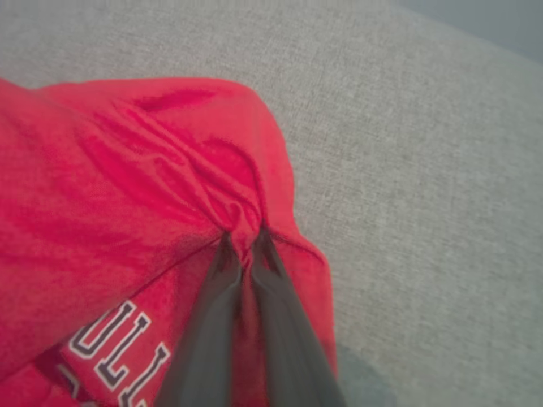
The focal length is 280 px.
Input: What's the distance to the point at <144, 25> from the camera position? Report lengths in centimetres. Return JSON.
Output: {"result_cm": 12.6}
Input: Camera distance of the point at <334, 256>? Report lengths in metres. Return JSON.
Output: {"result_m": 0.101}
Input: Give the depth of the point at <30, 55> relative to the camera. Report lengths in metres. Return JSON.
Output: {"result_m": 0.124}
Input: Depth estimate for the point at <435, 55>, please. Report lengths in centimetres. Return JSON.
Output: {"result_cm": 14.7}
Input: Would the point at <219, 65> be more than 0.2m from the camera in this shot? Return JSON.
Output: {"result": false}
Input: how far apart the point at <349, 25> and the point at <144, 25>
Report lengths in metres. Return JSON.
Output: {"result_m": 0.100}
